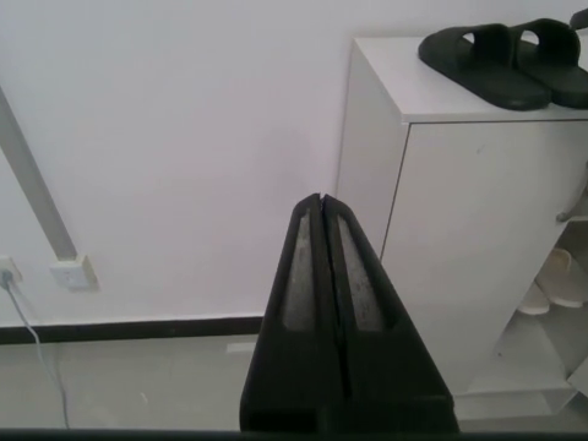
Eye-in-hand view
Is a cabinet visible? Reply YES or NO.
YES
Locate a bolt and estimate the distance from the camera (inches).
bolt not visible
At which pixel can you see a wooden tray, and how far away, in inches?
wooden tray not visible
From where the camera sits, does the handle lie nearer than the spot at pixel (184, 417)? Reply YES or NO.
YES
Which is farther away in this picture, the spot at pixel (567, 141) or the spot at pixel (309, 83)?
the spot at pixel (309, 83)
